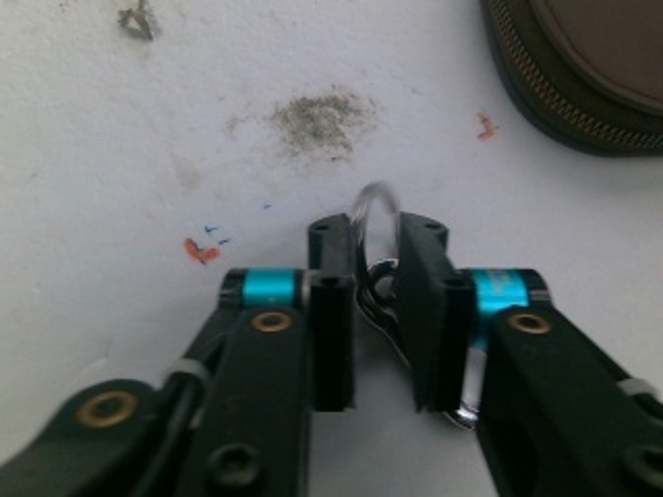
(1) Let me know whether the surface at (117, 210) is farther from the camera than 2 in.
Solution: yes
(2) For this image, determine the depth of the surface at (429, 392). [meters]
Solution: 0.080 m
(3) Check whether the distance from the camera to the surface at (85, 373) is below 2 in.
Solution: no
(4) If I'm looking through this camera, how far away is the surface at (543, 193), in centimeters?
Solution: 14.4 cm
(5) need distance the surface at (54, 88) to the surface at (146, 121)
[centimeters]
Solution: 2.8 cm
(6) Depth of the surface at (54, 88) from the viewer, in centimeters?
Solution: 12.8 cm
